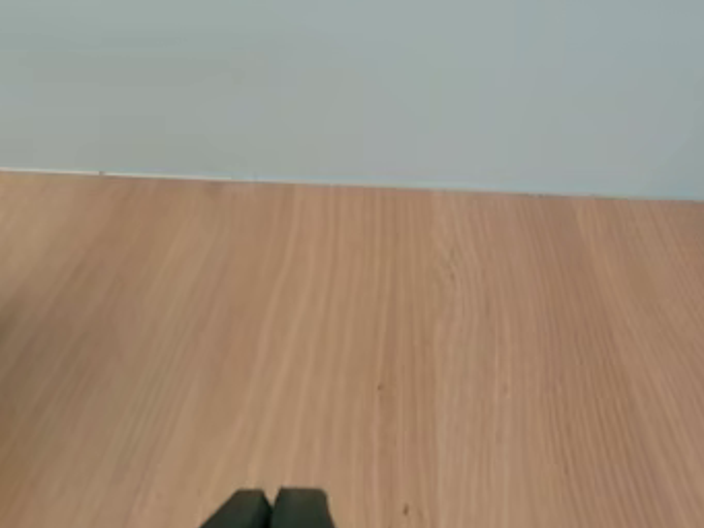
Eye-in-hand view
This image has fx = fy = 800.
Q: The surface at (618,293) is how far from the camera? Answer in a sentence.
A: The depth is 0.39 m.
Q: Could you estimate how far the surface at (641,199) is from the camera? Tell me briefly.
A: Estimated at 0.48 m.
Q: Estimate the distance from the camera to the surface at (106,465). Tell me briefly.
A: 0.29 m, roughly.
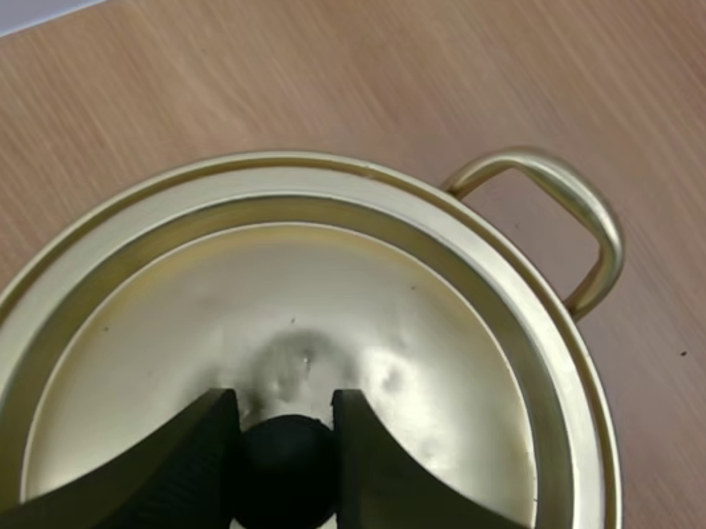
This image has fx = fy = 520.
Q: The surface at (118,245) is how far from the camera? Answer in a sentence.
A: The depth is 0.14 m.
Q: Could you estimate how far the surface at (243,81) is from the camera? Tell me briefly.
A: Estimated at 0.24 m.
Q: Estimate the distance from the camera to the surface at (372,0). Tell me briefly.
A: 0.26 m, roughly.
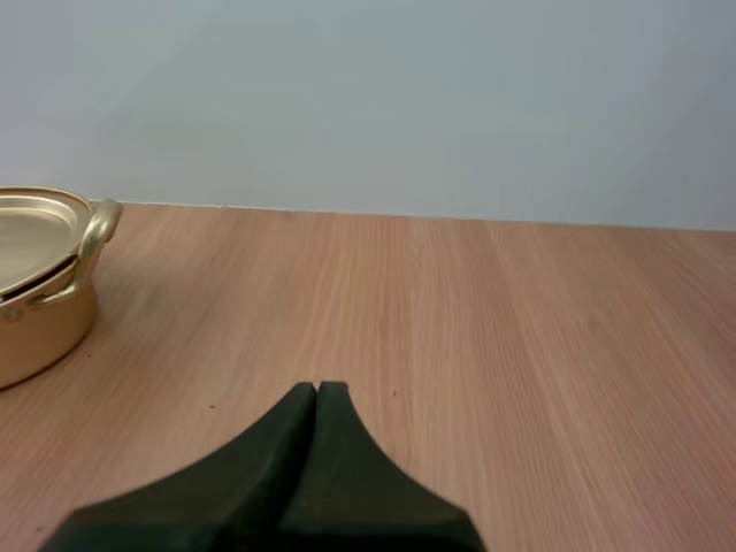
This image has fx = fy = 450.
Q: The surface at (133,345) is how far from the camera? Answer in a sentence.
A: The depth is 0.31 m.
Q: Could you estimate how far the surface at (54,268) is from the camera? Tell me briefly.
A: Estimated at 0.26 m.
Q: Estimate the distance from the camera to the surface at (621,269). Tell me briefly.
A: 0.41 m, roughly.
